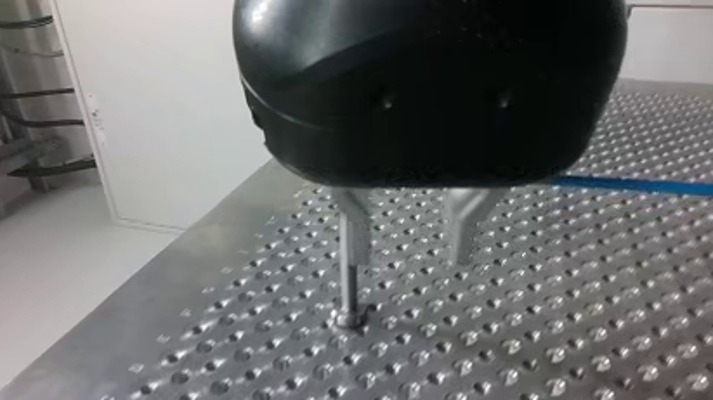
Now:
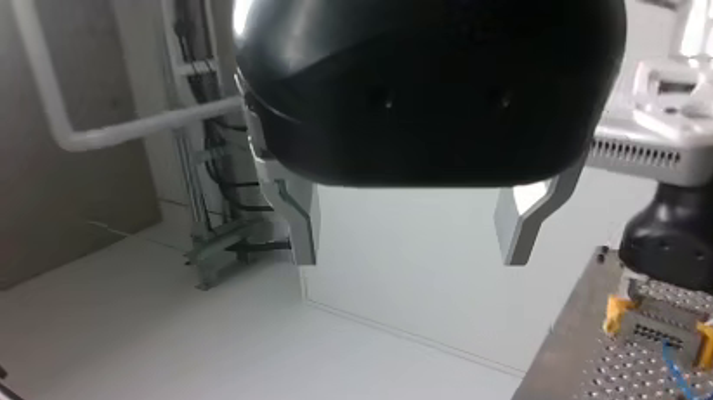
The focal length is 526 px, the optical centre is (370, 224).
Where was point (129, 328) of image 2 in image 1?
out of view
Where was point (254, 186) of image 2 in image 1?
[39, 96]
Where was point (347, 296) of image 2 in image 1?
[163, 208]
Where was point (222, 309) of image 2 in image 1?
[14, 240]
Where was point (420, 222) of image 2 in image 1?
[228, 110]
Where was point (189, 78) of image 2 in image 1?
out of view
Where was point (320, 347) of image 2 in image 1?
[135, 263]
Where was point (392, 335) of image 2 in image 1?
hidden
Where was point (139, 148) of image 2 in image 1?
out of view
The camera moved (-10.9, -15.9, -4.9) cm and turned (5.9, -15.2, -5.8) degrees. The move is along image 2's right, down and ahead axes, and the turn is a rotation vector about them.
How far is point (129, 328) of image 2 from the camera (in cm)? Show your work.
Match in image 1: out of view, so can't triangulate
Estimated depth ≈ 180.0 cm
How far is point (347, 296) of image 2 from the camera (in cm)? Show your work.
Match in image 1: (163, 208)
Lens distortion: small
With the camera's turn undone = (163, 208) rotated by (-5.9, 15.2, 5.8) degrees = (312, 249)
Parallax in y = 249 − 296 = -47 px
Pixels from centre = 249 − 224 = 25 px
Depth = (focal length × move down − pixels from centre × move ahead) ÷ parallax = (526 × (-15.9) − 25 × (-4.9)) ÷ (-47) = (-8363.4 − (-122.5)) ÷ (-47) = -8240.9 ÷ (-47) = 175.3 cm
